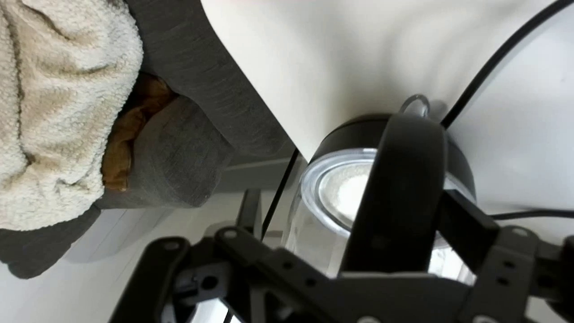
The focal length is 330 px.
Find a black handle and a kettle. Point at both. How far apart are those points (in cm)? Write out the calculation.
Black handle: at (394, 193), depth ≈ 15.6 cm
Kettle: at (319, 203), depth ≈ 32.9 cm
Gap in the image plane ≈ 3.3 cm
Depth gap = 32.9 - 15.6 = 17.3 cm
Distance = √(gap in the image plane² + depth gap²) = √(3.3² + 17.3²) = 17.6 cm
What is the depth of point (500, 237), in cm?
11.2
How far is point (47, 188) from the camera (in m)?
0.851
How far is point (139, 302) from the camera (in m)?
0.084
